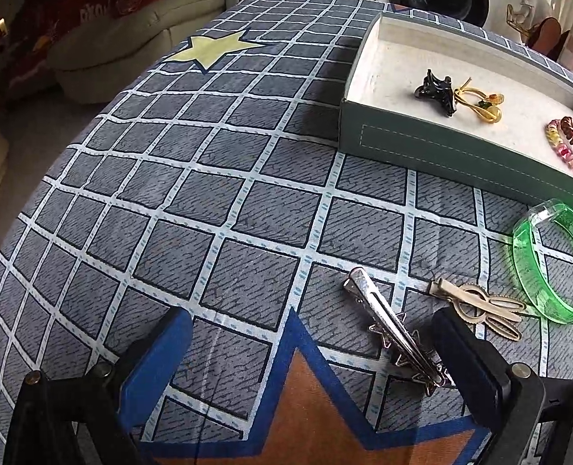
Compared with pixel <414, 260>, is pixel <236, 387> closer to the camera?
yes
How much more depth does pixel <263, 141> have than pixel <178, 330> in millimetres?
73 mm
For my depth test, please say which of pixel <493, 148> and pixel <322, 451> is the farther object.
pixel <493, 148>
I want to know how far pixel <402, 214> is from the camera. (in millimetres)
135 mm
Estimate how far pixel <493, 148> lies from pixel <178, 330> in the physical scene. (in millimetres)
167 mm
Find the distance between pixel <263, 141> and pixel <322, 451>. (in millimetres)
167 mm
